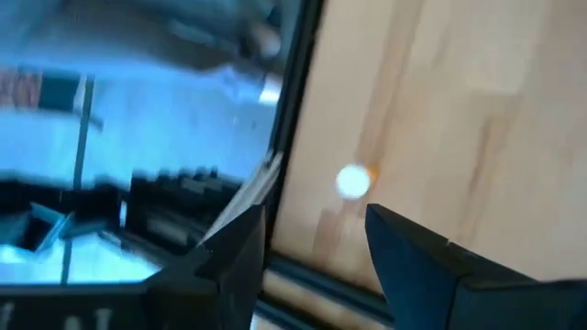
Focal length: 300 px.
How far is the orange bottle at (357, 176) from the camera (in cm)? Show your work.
Actual size ≈ 2.8 cm
Opposite edges: (357, 164), (357, 198)
Apparent size = 198 − 164 = 34 px
Distance = focal length × actual size / apparent size = 300 × 2.8 / 34 = 24.7 cm
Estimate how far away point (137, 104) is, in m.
1.568
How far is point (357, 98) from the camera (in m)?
0.303
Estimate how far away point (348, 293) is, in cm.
30.4
